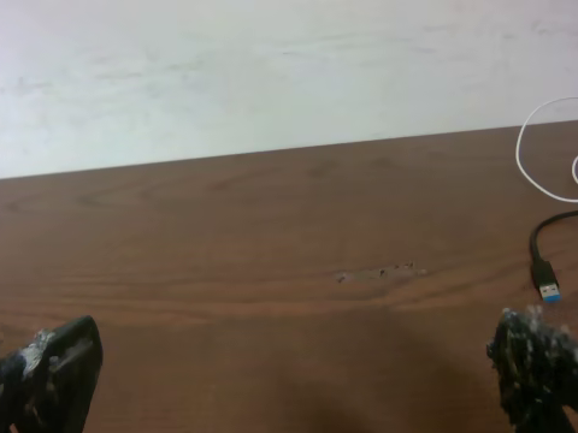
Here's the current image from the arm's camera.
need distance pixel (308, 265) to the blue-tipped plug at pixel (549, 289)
Around 20.2 centimetres.

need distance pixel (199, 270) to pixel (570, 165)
Around 45.9 centimetres.

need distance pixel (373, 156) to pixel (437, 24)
Around 19.4 centimetres.

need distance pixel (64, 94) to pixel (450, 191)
Around 56.5 centimetres.

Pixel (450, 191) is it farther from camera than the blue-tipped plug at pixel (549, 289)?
Yes.

